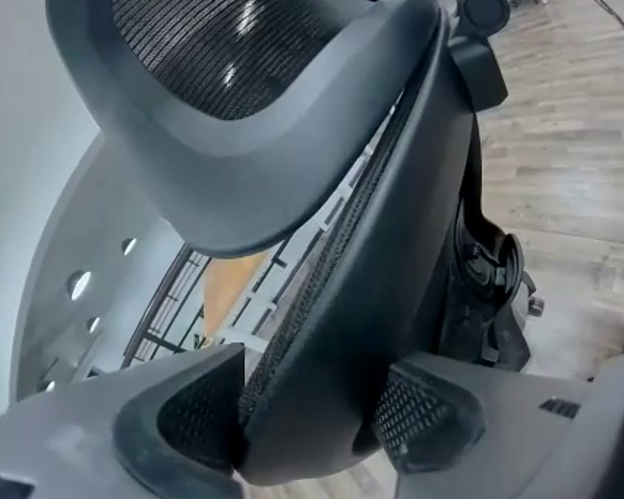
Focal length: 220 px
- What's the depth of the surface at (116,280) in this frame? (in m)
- 4.622 metres
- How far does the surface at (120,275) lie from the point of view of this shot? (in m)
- 4.753 metres
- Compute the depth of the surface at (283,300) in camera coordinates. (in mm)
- 2190 millimetres
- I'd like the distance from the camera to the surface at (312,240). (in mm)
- 2268 millimetres
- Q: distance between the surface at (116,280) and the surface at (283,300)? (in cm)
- 545.3 centimetres
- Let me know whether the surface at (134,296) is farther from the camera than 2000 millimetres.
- yep
